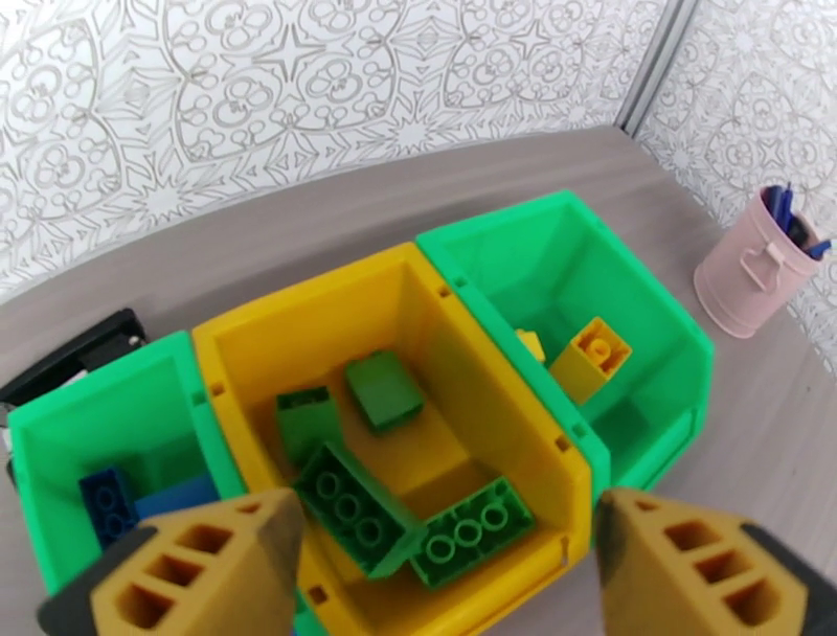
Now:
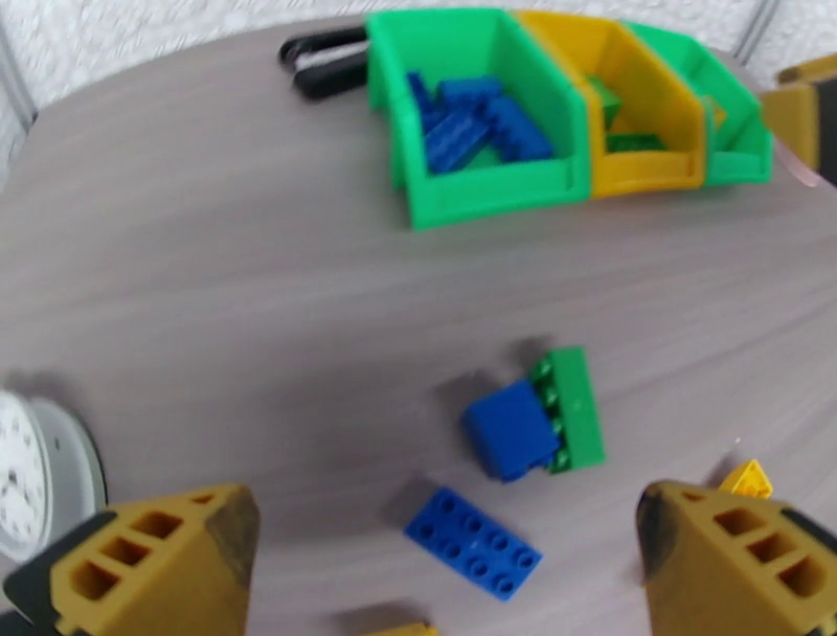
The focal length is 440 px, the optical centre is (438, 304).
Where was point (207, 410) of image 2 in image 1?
out of view
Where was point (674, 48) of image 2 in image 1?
[537, 228]
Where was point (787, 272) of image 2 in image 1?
hidden
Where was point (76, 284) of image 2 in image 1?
out of view
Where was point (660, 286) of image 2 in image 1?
out of view
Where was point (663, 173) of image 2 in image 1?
[508, 598]
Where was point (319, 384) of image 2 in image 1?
out of view
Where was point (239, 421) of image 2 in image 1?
out of view
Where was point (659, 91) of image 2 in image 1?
[503, 418]
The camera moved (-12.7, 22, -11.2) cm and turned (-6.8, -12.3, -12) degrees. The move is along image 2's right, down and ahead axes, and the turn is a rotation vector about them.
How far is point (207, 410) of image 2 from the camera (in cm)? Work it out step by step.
In image 1: out of view, so can't triangulate
Depth ≈ 21.4 cm
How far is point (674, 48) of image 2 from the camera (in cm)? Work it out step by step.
In image 1: (537, 228)
Lens distortion: too large to triangulate
Depth ≈ 35.7 cm
